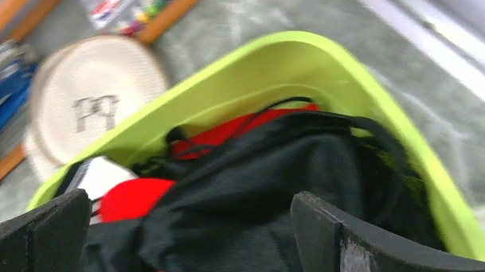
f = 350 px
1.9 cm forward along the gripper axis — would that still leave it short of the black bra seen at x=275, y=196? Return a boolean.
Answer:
True
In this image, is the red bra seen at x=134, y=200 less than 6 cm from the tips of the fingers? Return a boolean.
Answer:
False
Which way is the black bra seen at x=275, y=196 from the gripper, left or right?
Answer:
Right.
